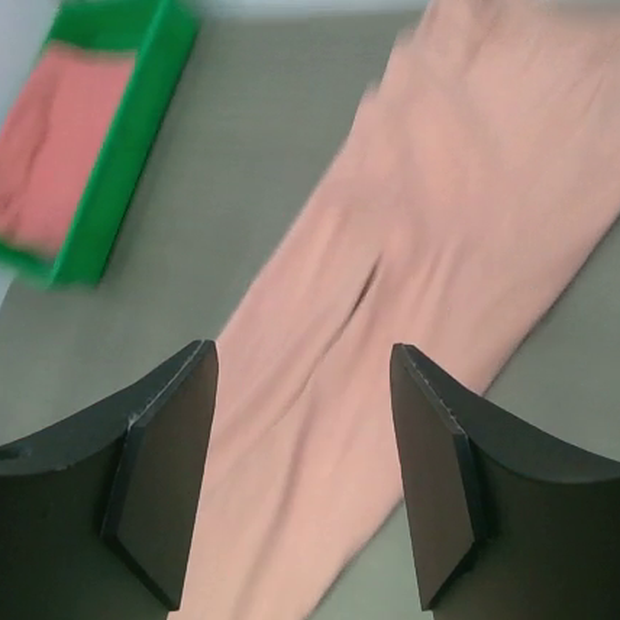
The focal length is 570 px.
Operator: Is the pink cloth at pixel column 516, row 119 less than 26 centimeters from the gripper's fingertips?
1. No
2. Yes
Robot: 1.
